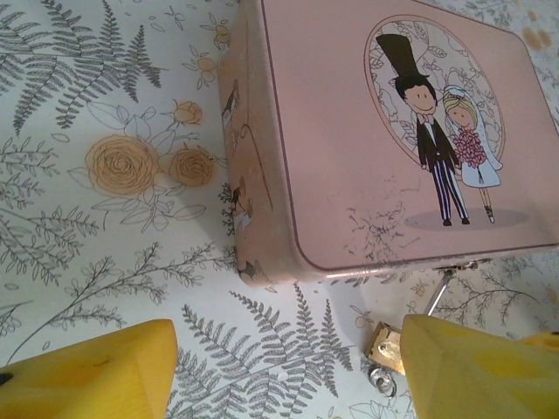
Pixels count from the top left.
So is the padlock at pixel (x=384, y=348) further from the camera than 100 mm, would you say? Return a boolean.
True
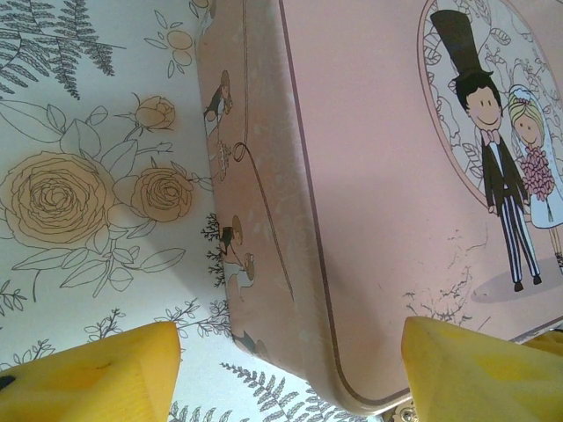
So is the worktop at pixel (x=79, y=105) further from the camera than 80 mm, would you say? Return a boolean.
True
